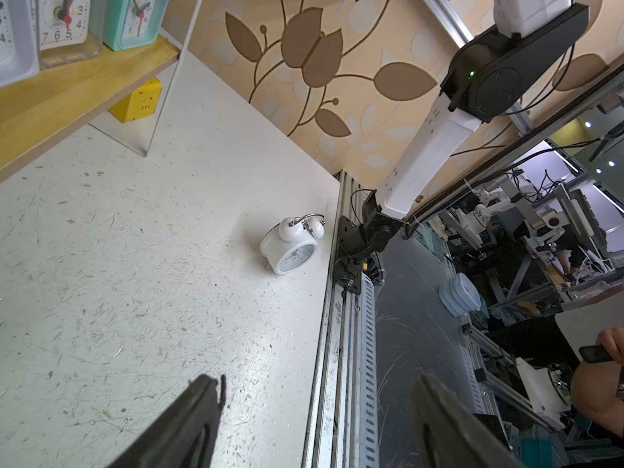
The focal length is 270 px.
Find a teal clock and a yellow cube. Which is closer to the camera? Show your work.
Teal clock: at (131, 17), depth ≈ 22.8 cm
Yellow cube: at (137, 106), depth ≈ 39.7 cm
Compare the depths: 22.8 < 39.7
Closer to the camera: teal clock
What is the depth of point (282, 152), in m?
0.646
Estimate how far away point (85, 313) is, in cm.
26.1
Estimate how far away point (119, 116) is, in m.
0.393
